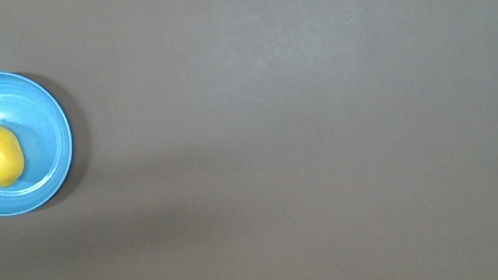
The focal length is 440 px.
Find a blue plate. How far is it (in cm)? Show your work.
Location: (6, 99)
Edge pixels: (0, 72), (0, 215)
Size in the image = 215 - 72 = 143 px
Real size ≈ 19.8 cm
Depth = focal length · real size / size in the image = 440 · 19.8 / 143 = 60.9 cm
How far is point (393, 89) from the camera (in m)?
0.615
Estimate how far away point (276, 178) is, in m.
0.625
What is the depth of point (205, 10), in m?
0.607
